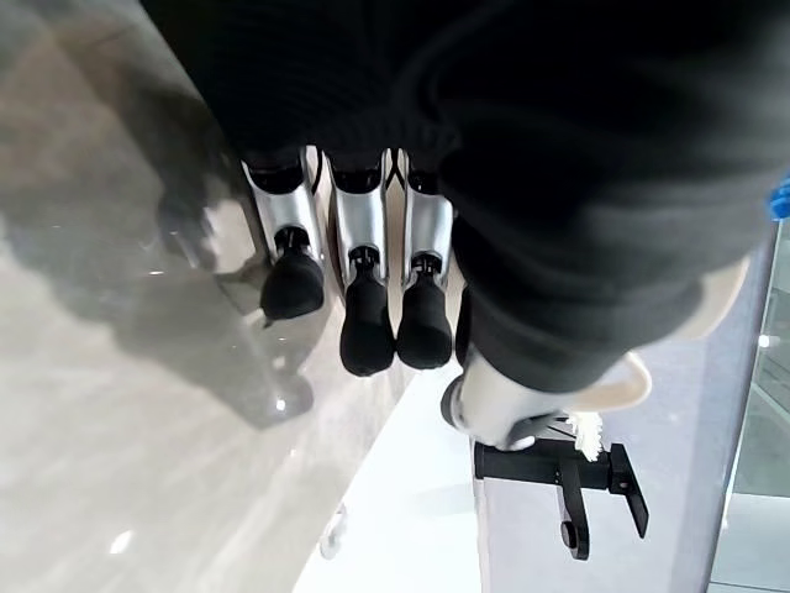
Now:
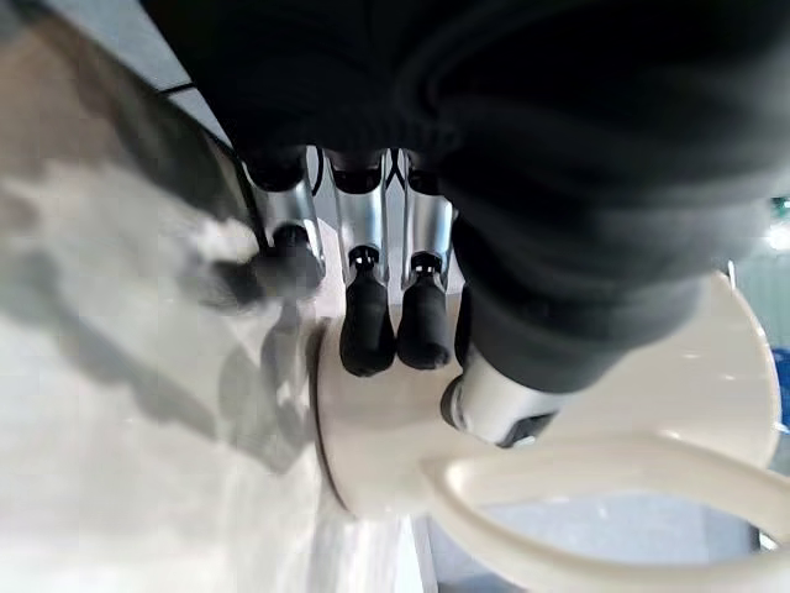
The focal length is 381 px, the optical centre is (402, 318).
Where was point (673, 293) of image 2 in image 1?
on the gripper
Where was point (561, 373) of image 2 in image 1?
on the gripper
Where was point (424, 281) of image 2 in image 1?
on the gripper
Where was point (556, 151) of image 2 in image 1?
on the gripper
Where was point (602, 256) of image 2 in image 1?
on the gripper
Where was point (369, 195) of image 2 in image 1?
on the gripper
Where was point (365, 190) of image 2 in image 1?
on the gripper
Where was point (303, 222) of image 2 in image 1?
on the gripper
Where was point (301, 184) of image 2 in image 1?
on the gripper
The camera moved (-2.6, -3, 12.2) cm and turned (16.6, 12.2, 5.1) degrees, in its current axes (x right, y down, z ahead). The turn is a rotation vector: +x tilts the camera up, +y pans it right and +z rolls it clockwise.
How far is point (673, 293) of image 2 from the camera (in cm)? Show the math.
Same point in image 1: it moves with the camera, so can't triangulate
Estimated depth ≈ 6.0 cm
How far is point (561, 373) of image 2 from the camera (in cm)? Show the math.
Same point in image 1: it moves with the camera, so can't triangulate
Estimated depth ≈ 7.6 cm
